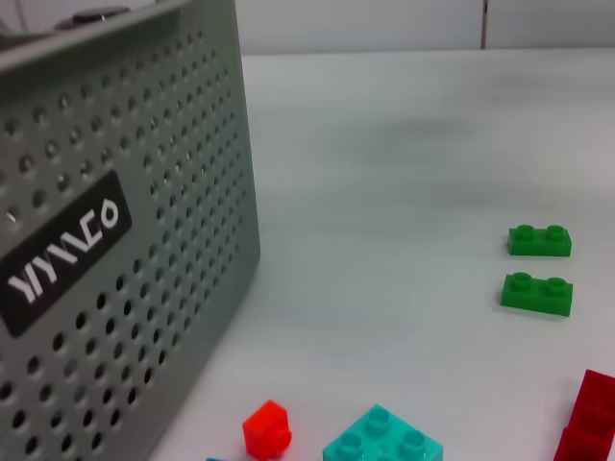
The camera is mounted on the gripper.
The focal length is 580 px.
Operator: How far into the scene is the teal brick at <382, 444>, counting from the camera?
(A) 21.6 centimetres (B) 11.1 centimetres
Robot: (A)
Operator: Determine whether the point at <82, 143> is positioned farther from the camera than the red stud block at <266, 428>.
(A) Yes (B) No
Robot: (B)
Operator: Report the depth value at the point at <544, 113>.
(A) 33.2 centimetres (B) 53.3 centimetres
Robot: (B)
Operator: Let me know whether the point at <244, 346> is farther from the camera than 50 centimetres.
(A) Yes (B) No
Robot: (B)
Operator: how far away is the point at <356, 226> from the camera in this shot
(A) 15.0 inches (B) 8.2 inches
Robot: (A)
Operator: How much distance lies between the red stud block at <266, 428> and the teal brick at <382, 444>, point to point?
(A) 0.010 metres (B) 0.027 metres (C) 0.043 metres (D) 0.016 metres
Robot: (C)
